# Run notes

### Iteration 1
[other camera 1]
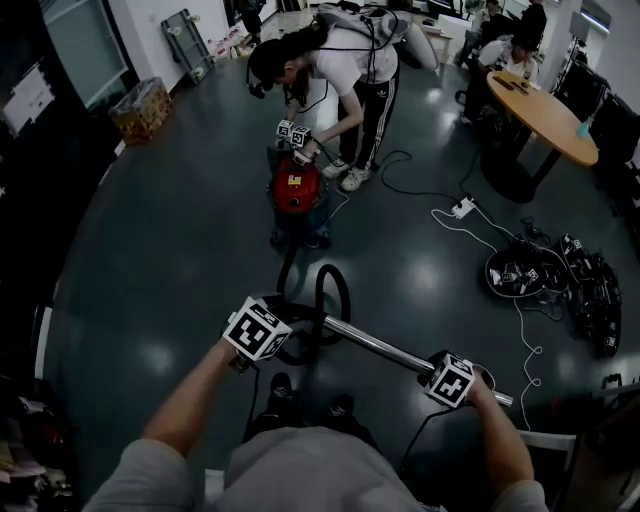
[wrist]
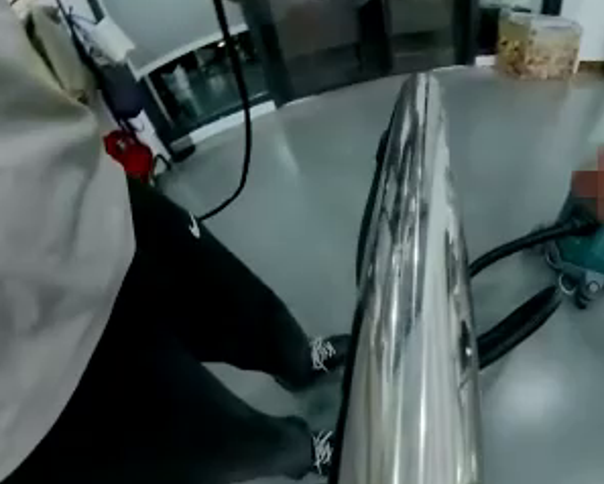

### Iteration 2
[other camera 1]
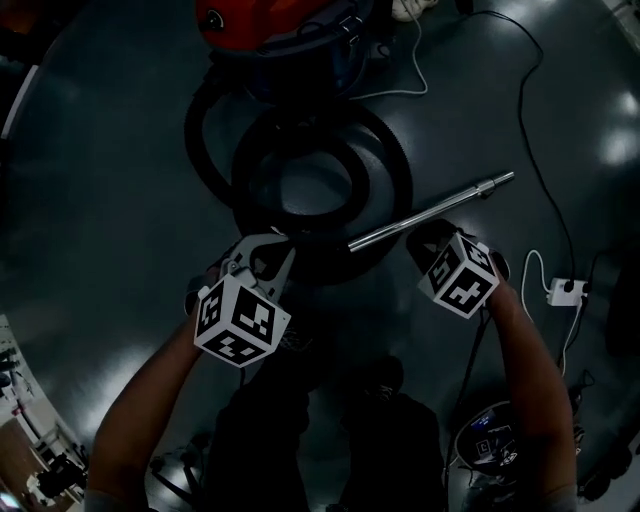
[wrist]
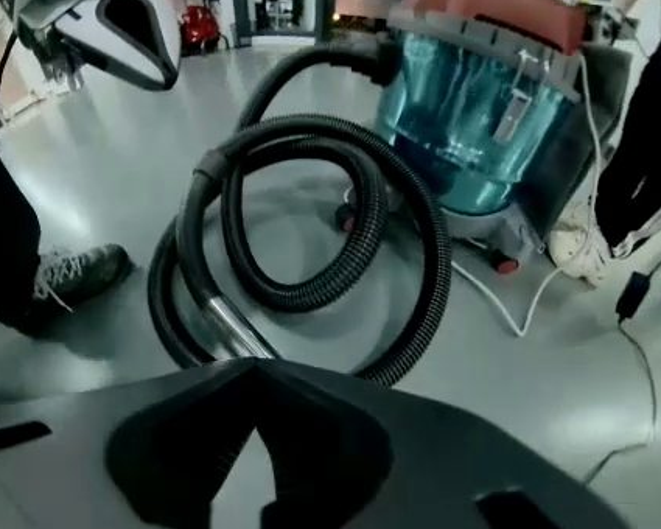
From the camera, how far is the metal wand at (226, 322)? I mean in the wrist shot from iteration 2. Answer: Estimated at 0.24 m.
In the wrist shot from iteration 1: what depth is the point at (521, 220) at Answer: I'd estimate 1.08 m.
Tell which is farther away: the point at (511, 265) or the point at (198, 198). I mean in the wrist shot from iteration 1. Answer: Looks like the point at (198, 198).
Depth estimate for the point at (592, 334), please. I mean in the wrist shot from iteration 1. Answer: 0.65 m, roughly.
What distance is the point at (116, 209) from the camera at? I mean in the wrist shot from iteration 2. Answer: 0.39 m or so.
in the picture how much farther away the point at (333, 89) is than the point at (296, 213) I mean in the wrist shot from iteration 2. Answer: The point at (333, 89) is 0.52 m farther back.
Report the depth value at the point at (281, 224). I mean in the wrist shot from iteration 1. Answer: It's about 1.51 m away.
